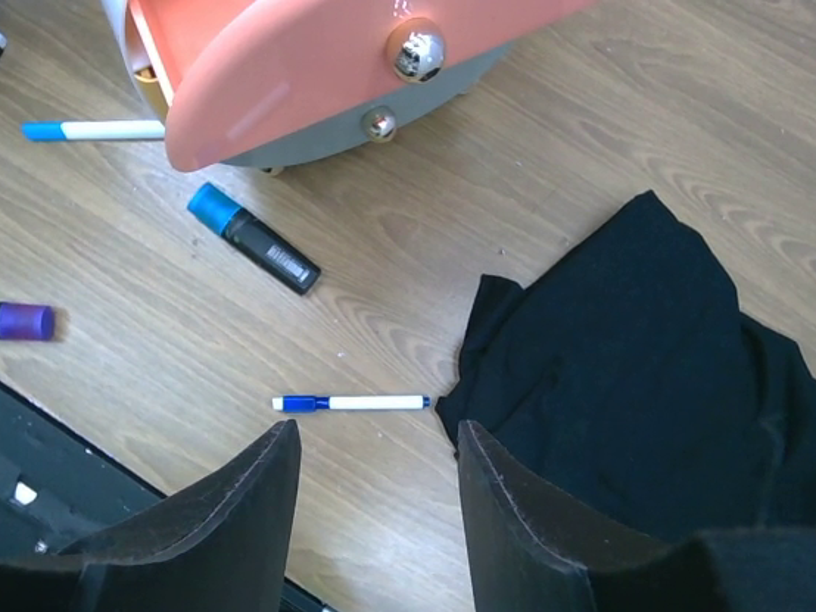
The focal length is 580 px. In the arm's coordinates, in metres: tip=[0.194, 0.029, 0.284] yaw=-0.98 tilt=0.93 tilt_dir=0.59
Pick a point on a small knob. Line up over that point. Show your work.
Small knob: at (417, 43)
Going straight down, the gripper lands at: (392, 407)
Error right in the image: about 0.014 m
Error up in the image: about 0.139 m
Image right, in the arm's axes = (cos(yaw), sin(yaw)) = (cos(-0.98), sin(-0.98)) = (0.557, -0.830)
Image up, in the arm's axes = (-sin(yaw), cos(yaw)) = (0.830, 0.557)
Move = error right * image right + error up * image up = 0.014 * (0.557, -0.830) + 0.139 * (0.830, 0.557) = (0.123, 0.066) m
Target = tip + move = (0.194, 0.029) + (0.123, 0.066) = (0.317, 0.095) m
Distance to move = sqrt(0.123^2 + 0.066^2) = 0.140 m
Lined up before the move (within 0.02 m)? 0.140 >= 0.02, so no
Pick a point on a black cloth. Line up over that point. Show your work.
Black cloth: at (623, 378)
Going straight down, the gripper lands at: (392, 407)
Error right in the image: about 0.162 m
Error up in the image: about 0.018 m
Image right, in the arm's axes = (cos(yaw), sin(yaw)) = (cos(-0.98), sin(-0.98)) = (0.557, -0.830)
Image up, in the arm's axes = (-sin(yaw), cos(yaw)) = (0.830, 0.557)
Move = error right * image right + error up * image up = 0.162 * (0.557, -0.830) + 0.018 * (0.830, 0.557) = (0.105, -0.124) m
Target = tip + move = (0.194, 0.029) + (0.105, -0.124) = (0.299, -0.095) m
Distance to move = sqrt(0.105^2 + (-0.124)^2) = 0.162 m
Lined up before the move (within 0.02 m)? 0.162 >= 0.02, so no
